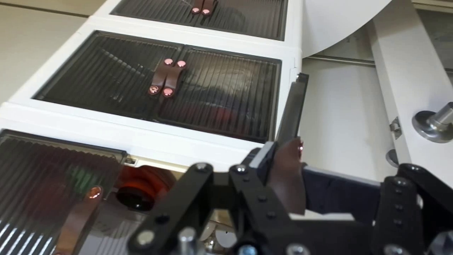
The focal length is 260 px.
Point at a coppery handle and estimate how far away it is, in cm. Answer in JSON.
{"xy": [80, 213], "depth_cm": 30.3}
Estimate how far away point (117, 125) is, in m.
0.38
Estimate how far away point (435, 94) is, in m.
0.69
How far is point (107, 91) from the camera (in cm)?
42.7
